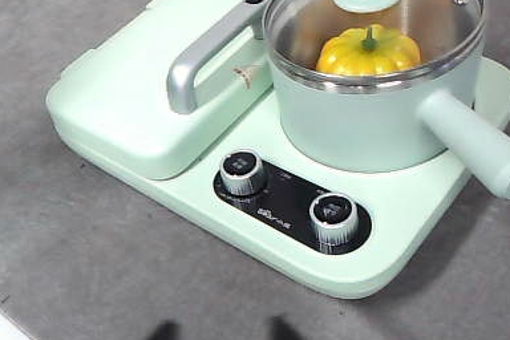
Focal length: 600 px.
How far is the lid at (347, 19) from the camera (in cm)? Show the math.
True size ≈ 15.6 cm
Opposite edges: (264, 19), (484, 19)
Apparent size = 484 − 264 = 220 px
Distance from the camera = focal length × true size ÷ apparent size = 600 × 15.6 ÷ 220 = 42.5 cm
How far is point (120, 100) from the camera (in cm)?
52.2
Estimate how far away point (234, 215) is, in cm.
45.6
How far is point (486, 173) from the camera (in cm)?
36.6
